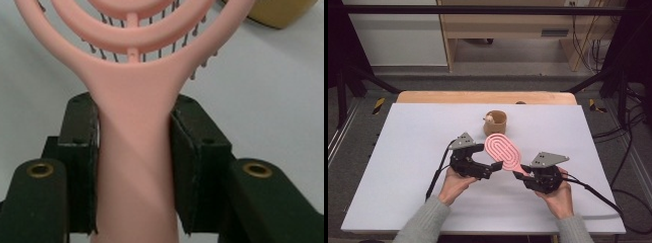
Q: Of the spot at pixel 318,8 and the spot at pixel 160,5, which has the smaller depth?
A: spot at pixel 160,5
Q: Of the spot at pixel 255,24 and the spot at pixel 225,171, which has the smaller depth?
A: spot at pixel 225,171
Q: What's the distance to the pink hairbrush at 130,33 from the camera position, in cm? Number only.
A: 9.1
Q: Is the spot at pixel 86,109 more than 5.8 centimeters from where the picture was taken? Write 1 for yes and 0 for no.
A: 1
Q: How far is the spot at pixel 76,176 from where the picture was taken, in cm? Number only.
A: 7.5
Q: How far back from the lens is the spot at pixel 111,214, in cm? Number only.
A: 8.7
